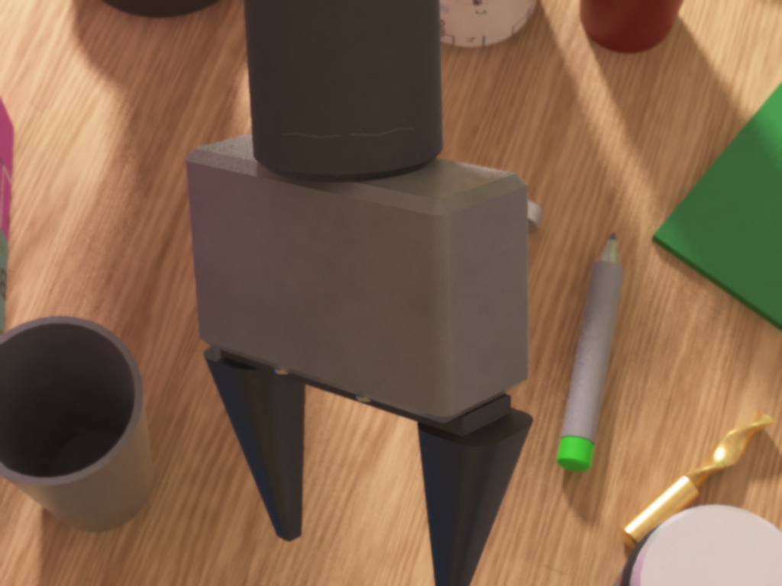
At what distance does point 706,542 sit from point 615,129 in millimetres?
262

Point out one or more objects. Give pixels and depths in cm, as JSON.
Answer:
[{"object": "marker", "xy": [591, 360], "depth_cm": 69.9}]

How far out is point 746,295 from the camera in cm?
72.2

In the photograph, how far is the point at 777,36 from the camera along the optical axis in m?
0.78

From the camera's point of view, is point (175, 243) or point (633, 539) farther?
point (175, 243)

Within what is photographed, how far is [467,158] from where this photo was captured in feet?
2.48

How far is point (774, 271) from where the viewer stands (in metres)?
0.73

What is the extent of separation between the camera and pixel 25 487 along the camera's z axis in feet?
1.95

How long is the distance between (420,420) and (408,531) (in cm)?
24.5

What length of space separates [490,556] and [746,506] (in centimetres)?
11.4

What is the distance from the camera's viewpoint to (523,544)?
68.1 centimetres

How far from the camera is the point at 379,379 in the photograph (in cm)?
44.2

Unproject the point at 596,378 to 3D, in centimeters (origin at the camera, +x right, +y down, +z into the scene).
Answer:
(9.0, 3.7, 69.7)

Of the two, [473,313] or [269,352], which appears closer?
[473,313]

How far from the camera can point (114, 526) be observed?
2.232 ft

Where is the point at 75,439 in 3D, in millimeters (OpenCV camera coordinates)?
(-138, 64, 696)

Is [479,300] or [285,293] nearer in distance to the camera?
[479,300]

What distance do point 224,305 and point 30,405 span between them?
0.661 ft
